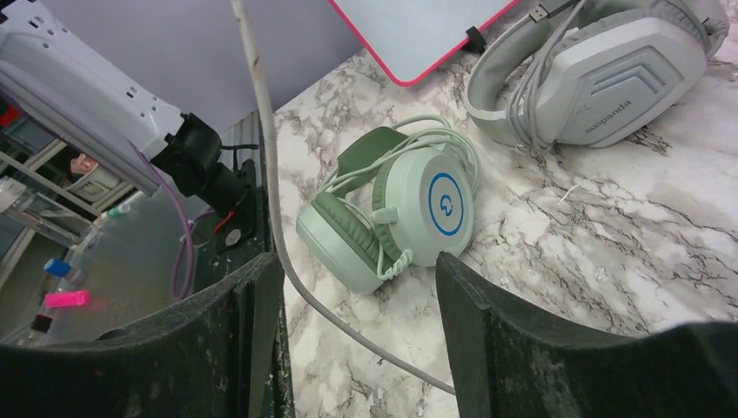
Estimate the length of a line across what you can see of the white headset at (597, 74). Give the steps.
Real size ~ 20.7 cm
Opposite edges: (471, 74), (701, 74)
Size in the image = 701 - 471 = 230 px
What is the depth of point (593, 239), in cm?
28.9
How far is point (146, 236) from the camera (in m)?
0.725
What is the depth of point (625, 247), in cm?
27.4
